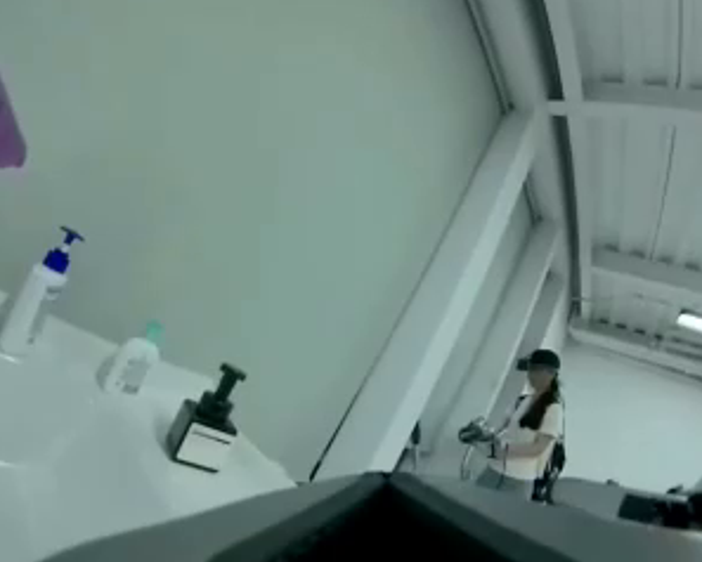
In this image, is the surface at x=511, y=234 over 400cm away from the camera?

No.

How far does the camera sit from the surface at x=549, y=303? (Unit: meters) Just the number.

2.68

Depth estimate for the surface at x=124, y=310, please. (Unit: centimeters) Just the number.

70

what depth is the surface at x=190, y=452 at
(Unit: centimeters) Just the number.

40

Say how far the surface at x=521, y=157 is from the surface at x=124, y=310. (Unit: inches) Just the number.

66

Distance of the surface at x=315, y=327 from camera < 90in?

Yes.

